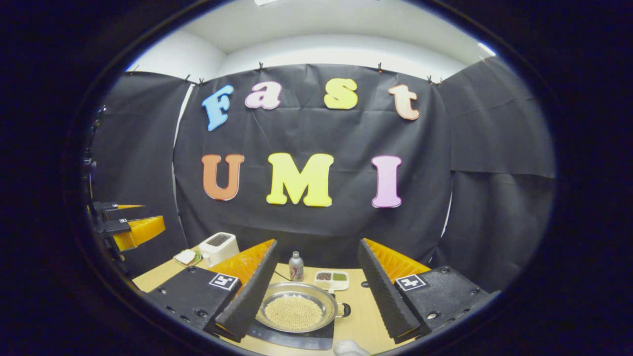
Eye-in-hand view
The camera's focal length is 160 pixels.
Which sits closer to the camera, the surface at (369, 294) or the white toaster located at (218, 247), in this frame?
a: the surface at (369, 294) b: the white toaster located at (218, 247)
a
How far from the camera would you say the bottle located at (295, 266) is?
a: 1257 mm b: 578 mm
b
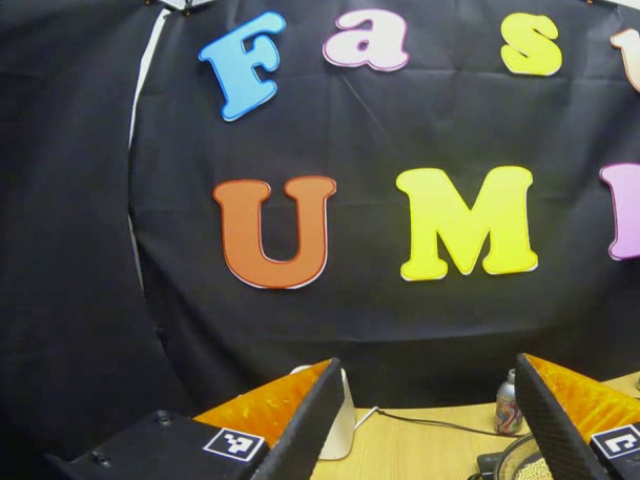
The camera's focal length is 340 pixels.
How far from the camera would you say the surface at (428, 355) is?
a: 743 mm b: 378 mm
a
